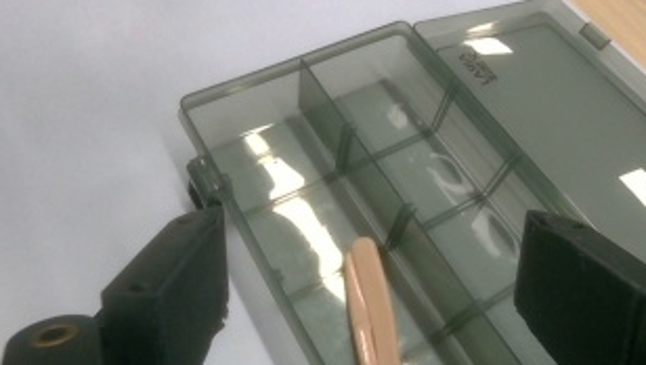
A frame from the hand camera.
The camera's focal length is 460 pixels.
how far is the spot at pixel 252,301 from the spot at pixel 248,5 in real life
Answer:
20.2 cm
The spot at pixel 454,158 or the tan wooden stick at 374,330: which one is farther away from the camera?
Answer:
the spot at pixel 454,158
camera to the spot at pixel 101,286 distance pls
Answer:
20.8 cm
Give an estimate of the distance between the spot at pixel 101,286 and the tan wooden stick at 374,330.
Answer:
12.6 cm
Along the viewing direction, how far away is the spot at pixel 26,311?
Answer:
20.0 cm
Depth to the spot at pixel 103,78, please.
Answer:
27.1 cm
